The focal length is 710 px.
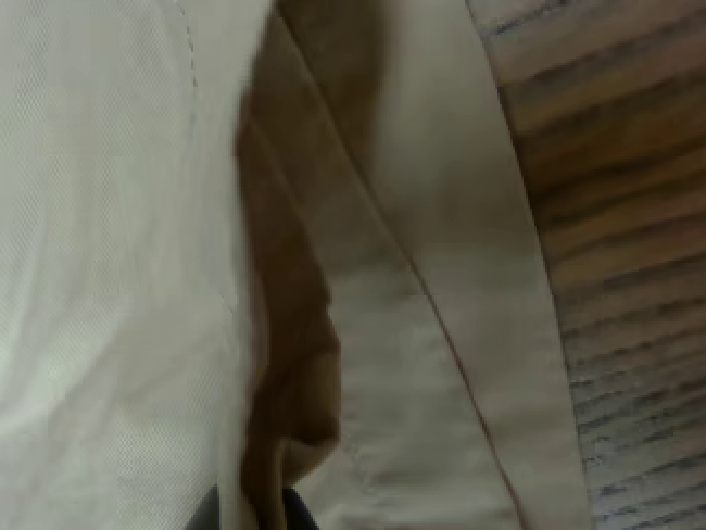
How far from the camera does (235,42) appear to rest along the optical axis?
12.3 centimetres

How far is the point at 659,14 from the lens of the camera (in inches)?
4.47

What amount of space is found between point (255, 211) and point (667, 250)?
0.227 ft

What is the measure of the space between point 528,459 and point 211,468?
0.061m

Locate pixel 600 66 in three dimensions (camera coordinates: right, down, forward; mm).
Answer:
(38, -31, 117)

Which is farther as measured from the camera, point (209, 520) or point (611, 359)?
point (611, 359)

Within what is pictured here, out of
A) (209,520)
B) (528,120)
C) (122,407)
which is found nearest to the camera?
(209,520)

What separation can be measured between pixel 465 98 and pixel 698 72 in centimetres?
3.4

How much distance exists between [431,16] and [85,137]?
0.222ft

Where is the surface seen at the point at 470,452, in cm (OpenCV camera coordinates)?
(2.1, 3.5, 13.5)

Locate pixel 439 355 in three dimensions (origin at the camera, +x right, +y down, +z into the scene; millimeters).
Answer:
(15, 16, 132)

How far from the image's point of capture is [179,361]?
0.449ft

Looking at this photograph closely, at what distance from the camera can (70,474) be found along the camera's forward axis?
14.9cm

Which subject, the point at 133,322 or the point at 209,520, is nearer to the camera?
the point at 209,520

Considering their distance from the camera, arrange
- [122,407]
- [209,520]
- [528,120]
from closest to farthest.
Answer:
[209,520]
[528,120]
[122,407]

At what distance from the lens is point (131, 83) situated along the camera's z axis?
128 millimetres

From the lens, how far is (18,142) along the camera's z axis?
0.134 metres

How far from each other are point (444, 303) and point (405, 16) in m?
0.050

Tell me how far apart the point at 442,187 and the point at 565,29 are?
0.031 metres

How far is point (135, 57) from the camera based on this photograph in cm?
12.6

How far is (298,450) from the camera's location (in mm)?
134

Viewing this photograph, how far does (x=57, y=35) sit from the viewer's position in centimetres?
12.8

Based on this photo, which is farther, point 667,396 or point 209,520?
point 667,396
